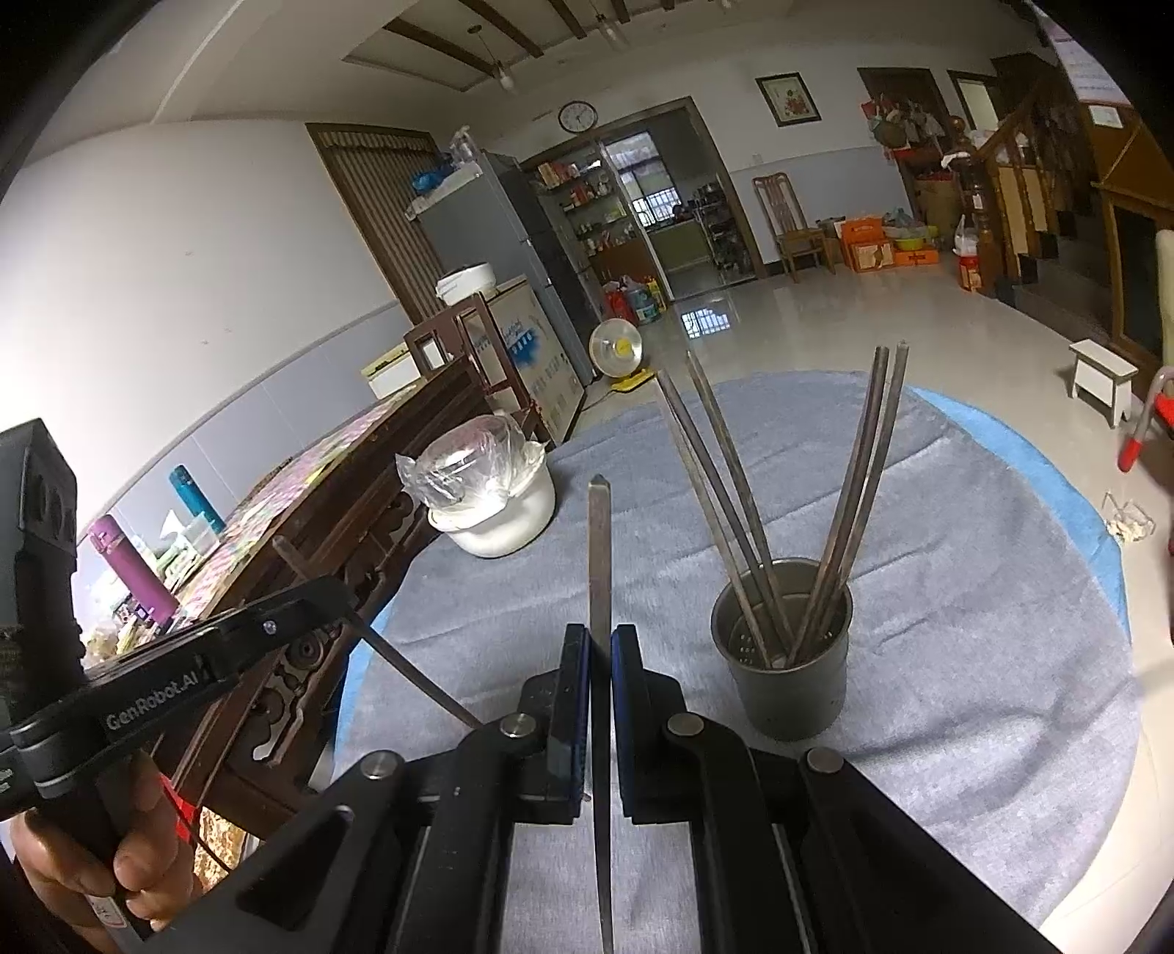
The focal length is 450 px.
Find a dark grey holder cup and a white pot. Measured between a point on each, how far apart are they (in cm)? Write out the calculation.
Dark grey holder cup: pixel (789, 704), depth: about 22.5 cm
White pot: pixel (511, 528), depth: about 56.2 cm
Offset in the image plane: about 23.5 cm
Depth offset = 56.2 - 22.5 = 33.7 cm
Straight-line distance = sqrt(offset in the image plane^2 + depth offset^2) = sqrt(23.5^2 + 33.7^2) = 41.1 cm
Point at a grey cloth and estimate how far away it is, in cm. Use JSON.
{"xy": [952, 746], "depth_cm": 18.9}
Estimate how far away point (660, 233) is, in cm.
441.0
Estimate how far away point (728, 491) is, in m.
0.497
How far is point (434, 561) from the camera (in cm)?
66.2
